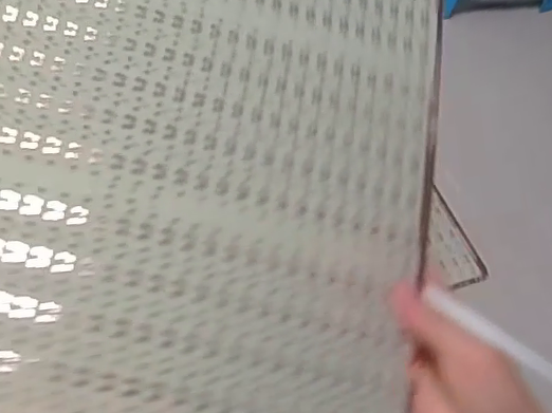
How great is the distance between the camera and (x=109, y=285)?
287 millimetres

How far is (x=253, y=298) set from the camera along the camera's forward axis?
1.007 ft

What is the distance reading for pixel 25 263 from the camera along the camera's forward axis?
0.279m

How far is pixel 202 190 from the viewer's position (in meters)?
0.316

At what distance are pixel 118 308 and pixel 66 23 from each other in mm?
166

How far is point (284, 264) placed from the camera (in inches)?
12.53

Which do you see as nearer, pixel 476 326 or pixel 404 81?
pixel 476 326

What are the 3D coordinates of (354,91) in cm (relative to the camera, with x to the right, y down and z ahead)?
(4.7, -7.1, 36.9)

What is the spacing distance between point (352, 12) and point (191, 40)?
0.364 feet

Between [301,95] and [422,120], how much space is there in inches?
3.17

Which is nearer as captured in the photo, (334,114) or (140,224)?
(140,224)

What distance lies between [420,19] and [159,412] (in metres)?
0.294

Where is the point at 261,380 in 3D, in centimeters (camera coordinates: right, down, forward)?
(-0.8, 8.5, 29.7)

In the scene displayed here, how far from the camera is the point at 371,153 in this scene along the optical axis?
0.361 metres

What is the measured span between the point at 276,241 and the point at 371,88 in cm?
12.1

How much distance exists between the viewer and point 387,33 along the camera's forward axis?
0.392m

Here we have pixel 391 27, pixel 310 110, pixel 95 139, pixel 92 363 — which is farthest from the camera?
pixel 391 27

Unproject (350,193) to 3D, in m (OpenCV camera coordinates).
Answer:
(0.041, -0.008, 0.345)

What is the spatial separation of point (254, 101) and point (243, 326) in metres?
0.128

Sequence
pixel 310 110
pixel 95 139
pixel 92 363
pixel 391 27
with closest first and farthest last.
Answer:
1. pixel 92 363
2. pixel 95 139
3. pixel 310 110
4. pixel 391 27

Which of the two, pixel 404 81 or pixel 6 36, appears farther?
pixel 404 81

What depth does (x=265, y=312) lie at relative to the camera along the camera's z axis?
1.009 feet

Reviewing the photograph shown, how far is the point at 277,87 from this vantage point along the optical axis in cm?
35.3
